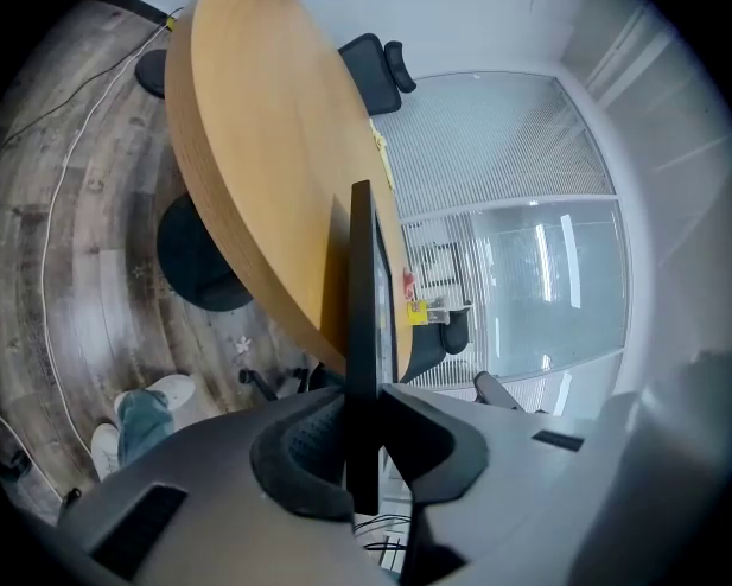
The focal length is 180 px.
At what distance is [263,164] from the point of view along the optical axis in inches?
2.68

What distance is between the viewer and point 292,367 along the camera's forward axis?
1119mm

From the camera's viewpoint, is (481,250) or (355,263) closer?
(355,263)

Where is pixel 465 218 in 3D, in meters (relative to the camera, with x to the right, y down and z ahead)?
(0.569, -0.427, 0.911)

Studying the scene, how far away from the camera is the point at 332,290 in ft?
0.383

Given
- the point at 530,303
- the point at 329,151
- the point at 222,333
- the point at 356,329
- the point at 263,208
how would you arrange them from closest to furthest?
the point at 263,208, the point at 356,329, the point at 329,151, the point at 222,333, the point at 530,303

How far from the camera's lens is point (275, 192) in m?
0.076

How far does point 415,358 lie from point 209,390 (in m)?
1.013

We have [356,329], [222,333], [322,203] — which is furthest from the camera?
[222,333]

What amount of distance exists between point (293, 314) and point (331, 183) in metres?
0.119

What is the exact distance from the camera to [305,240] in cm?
9.6

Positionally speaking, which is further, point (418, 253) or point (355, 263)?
point (418, 253)

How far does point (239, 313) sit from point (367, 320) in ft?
3.233

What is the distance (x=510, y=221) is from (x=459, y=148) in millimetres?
524

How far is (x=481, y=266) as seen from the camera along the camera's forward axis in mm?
922

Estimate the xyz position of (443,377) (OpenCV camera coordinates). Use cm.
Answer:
(50.8, 55.7, 105.7)

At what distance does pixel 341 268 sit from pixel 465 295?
1026 mm

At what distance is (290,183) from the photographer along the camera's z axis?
87 mm

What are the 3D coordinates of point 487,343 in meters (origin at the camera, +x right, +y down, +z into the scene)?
(0.745, 0.307, 0.958)

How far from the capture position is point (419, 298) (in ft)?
3.418

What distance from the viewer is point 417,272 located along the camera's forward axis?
1028 millimetres

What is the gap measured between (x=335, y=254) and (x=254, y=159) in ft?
0.257
